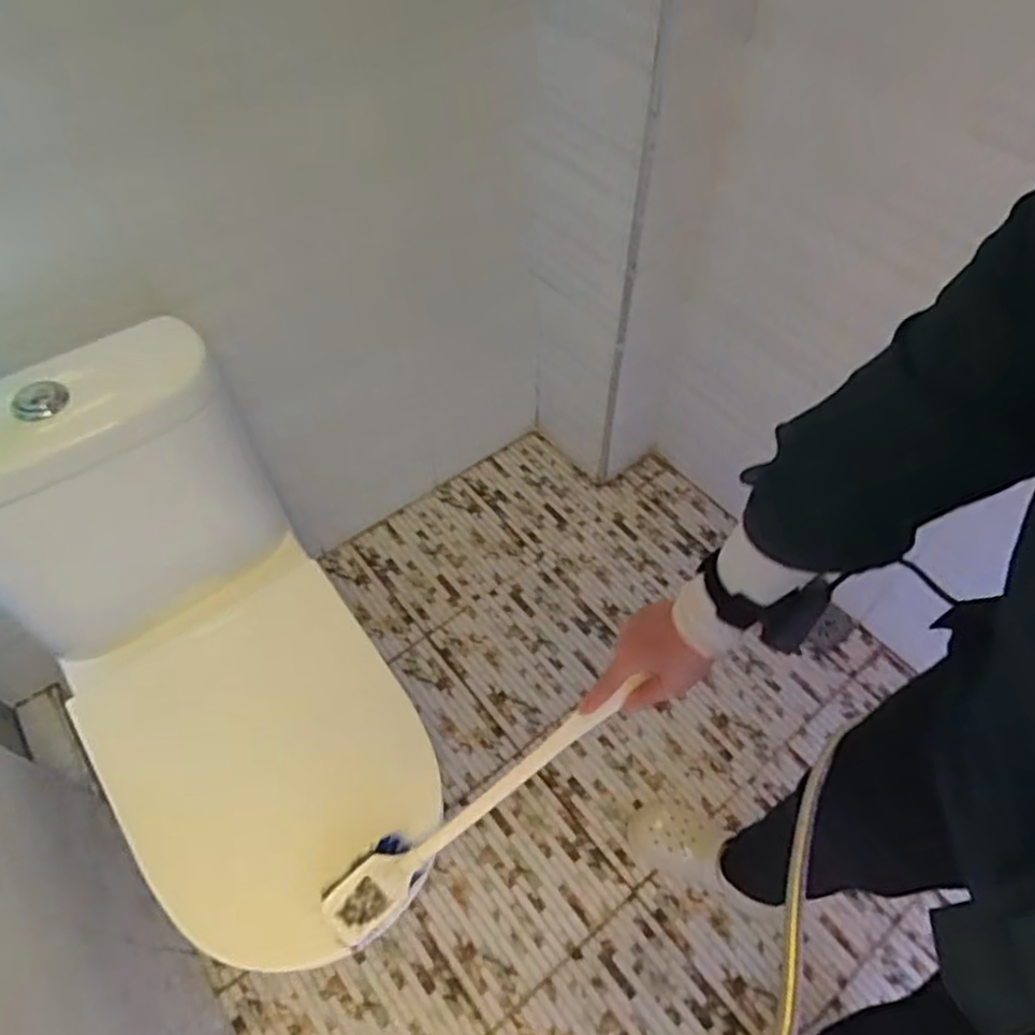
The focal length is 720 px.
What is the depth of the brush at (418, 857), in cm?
72.3
